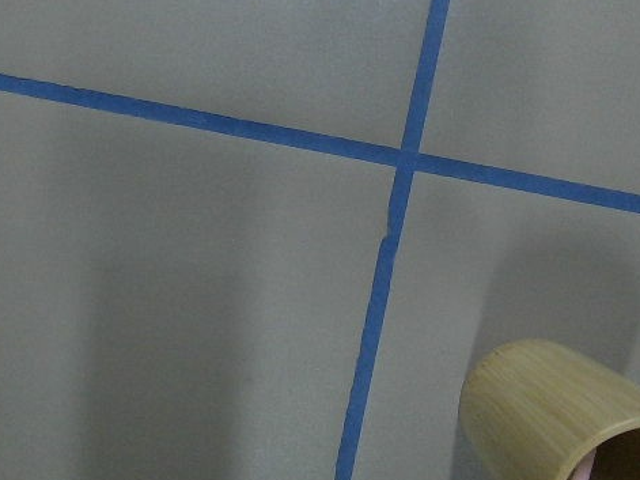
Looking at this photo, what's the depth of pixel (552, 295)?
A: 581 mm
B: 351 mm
B: 351 mm
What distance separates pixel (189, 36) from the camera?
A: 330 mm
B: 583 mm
A: 330 mm
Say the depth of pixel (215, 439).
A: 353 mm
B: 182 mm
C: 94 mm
A: 353 mm
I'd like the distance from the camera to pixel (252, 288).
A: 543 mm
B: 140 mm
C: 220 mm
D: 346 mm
D: 346 mm
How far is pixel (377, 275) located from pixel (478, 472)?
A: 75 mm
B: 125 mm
B: 125 mm
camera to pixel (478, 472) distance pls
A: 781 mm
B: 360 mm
B: 360 mm
